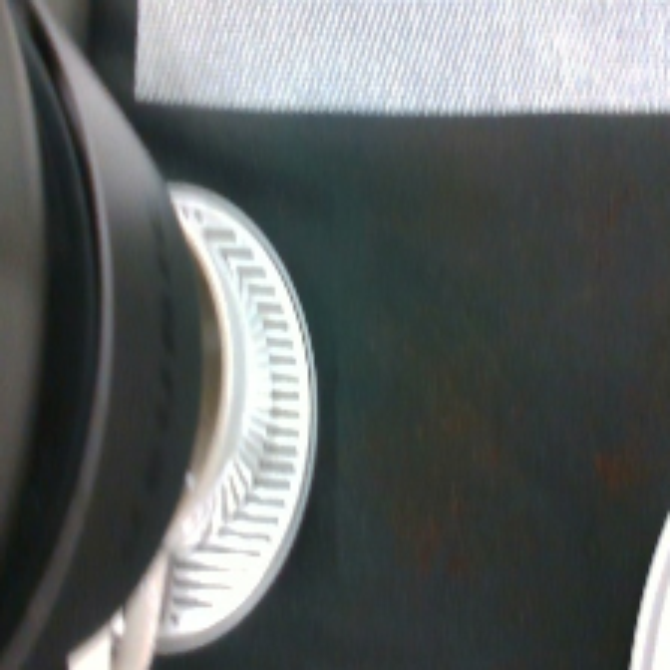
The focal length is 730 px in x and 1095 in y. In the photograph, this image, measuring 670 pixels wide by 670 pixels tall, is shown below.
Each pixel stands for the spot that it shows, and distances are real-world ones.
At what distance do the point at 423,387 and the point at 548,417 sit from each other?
0.065 metres

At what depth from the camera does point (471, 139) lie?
39.5cm

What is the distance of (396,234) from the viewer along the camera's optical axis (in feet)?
1.287

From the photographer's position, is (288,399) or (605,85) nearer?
(288,399)

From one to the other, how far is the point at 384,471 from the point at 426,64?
0.148 metres

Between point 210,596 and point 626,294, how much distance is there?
0.773ft

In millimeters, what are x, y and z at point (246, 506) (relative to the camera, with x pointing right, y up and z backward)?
(-48, -56, -359)

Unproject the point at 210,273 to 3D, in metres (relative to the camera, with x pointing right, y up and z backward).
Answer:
(-0.052, 0.016, -0.281)

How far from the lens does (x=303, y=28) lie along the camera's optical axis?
404 mm

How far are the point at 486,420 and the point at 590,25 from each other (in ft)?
0.502

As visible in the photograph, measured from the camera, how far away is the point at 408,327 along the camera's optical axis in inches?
15.29

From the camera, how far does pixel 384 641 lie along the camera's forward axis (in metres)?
0.376

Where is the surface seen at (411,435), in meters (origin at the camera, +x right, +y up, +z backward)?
(0.034, -0.035, -0.384)

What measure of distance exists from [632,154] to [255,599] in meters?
0.249

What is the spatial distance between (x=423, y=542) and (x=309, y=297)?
10.4 cm

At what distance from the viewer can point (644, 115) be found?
394 mm

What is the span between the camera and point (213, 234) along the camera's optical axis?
1.219 ft

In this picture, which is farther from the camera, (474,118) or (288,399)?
(474,118)

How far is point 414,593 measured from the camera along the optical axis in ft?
1.239

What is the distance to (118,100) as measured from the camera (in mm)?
401
